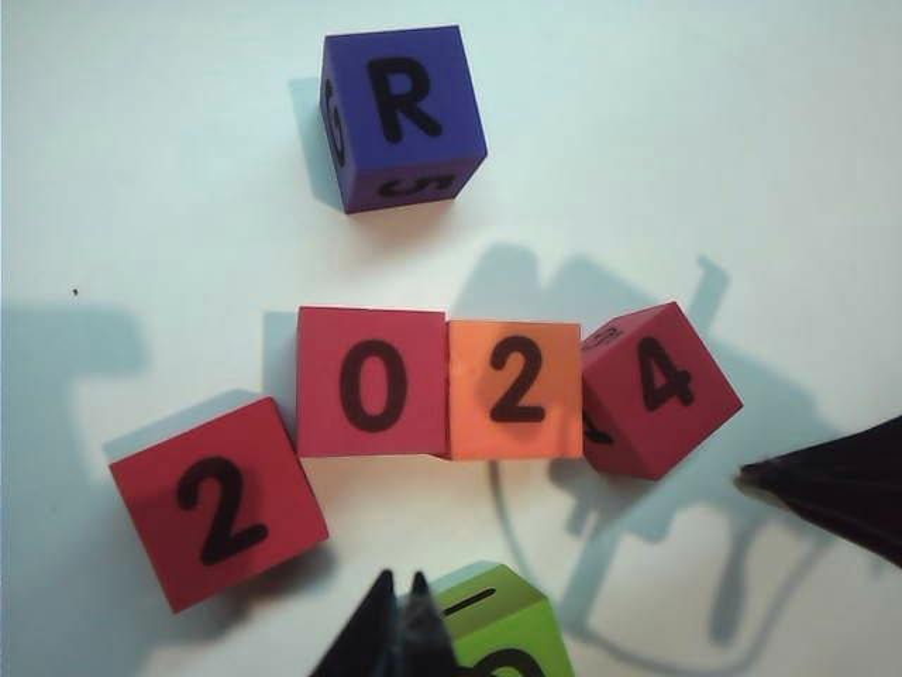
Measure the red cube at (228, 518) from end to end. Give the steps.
Actual span: about 4.9 cm
Edges: (190, 431), (252, 574)
Span in pixels = sqrt((252 - 190)^2 + (574 - 431)^2) = 156 px
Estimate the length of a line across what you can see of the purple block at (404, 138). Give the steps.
Actual span: about 6.5 cm
Edges: (390, 31), (413, 202)
Span in pixels = sqrt((413 - 390)^2 + (202 - 31)^2) = 173 px
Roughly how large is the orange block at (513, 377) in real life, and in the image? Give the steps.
Actual span: about 4.9 cm
Edges: (513, 322), (513, 457)
Span in pixels = 457 - 322 = 135 px
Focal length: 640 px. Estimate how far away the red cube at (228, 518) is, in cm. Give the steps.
Distance = focal length * actual span / span in pixels = 640 * 4.9 / 156 = 20.1 cm
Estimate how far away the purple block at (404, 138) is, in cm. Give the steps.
Distance = focal length * actual span / span in pixels = 640 * 6.5 / 173 = 24.0 cm
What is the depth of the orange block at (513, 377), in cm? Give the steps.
Distance = focal length * actual span / span in pixels = 640 * 4.9 / 135 = 23.2 cm
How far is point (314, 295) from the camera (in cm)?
26.5
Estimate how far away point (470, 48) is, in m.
0.296
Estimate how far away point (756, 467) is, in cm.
20.5
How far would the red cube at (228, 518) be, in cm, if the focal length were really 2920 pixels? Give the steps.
Distance = focal length * actual span / span in pixels = 2920 * 4.9 / 156 = 91.7 cm
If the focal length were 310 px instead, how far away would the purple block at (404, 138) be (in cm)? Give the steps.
Distance = focal length * actual span / span in pixels = 310 * 6.5 / 173 = 11.6 cm
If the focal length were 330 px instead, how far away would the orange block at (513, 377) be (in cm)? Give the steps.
Distance = focal length * actual span / span in pixels = 330 * 4.9 / 135 = 12.0 cm
